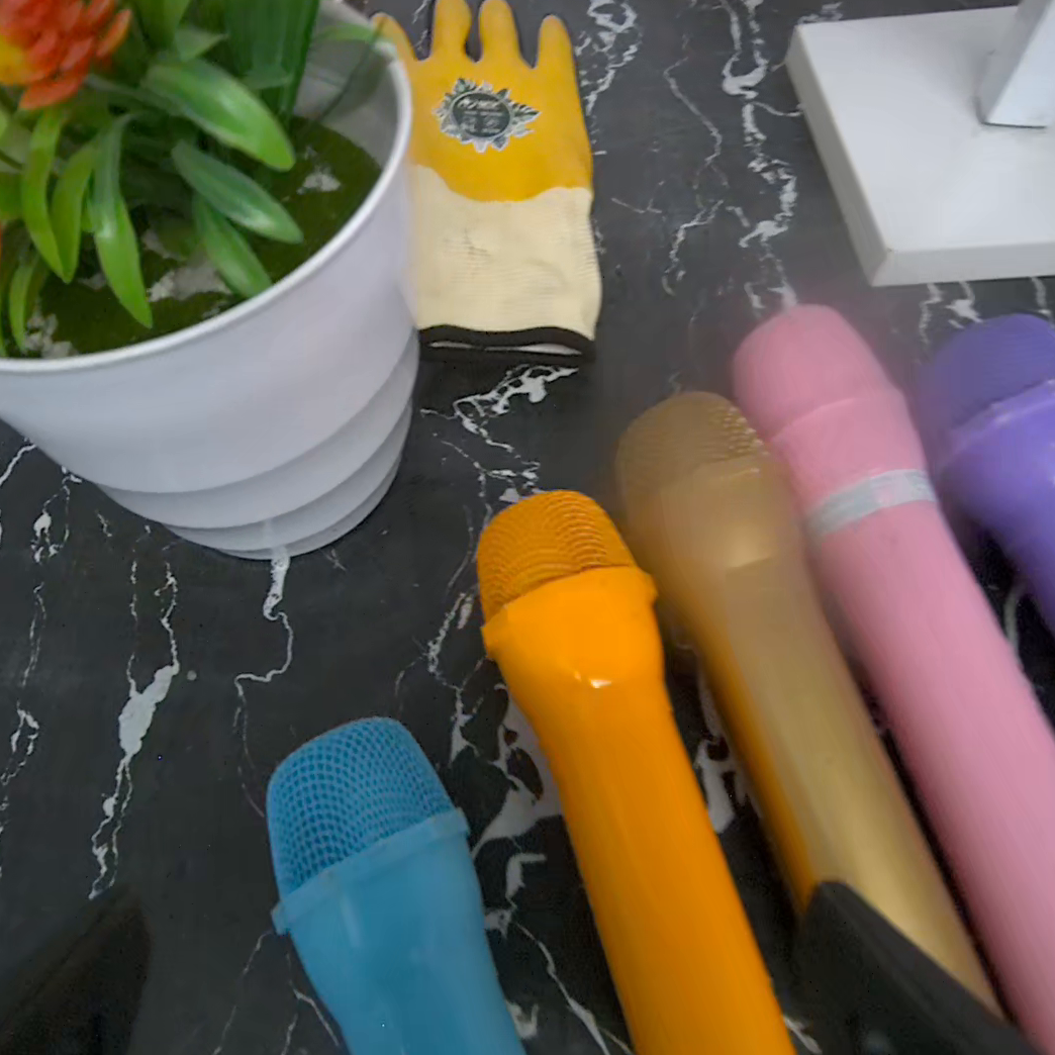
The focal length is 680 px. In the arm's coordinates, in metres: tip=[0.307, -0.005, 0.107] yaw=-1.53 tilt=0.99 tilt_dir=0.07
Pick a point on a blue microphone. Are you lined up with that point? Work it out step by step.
Blue microphone: pixel (399, 942)
Going straight down, the gripper lands at: (495, 935)
Gap right in the image ≈ -0.020 m
Gap up in the image ≈ -0.002 m
Image right, in the arm's axes = (cos(yaw), sin(yaw)) = (cos(-1.53), sin(-1.53)) = (0.041, -0.999)
Image up, in the arm's axes = (-sin(yaw), cos(yaw)) = (0.999, 0.041)
Move = gap right · image right + gap up · image up = -0.020 · (0.041, -0.999) + (-0.002) · (0.999, 0.041) = (-0.003, 0.020) m
Goal = tip + move = (0.307, -0.005) + (-0.003, 0.020) = (0.304, 0.015) m
Distance to move = √((-0.003)² + 0.020²) = 0.02022 m
Lined up (within 0.02 m)? 0.02022 ≥ 0.02, so no
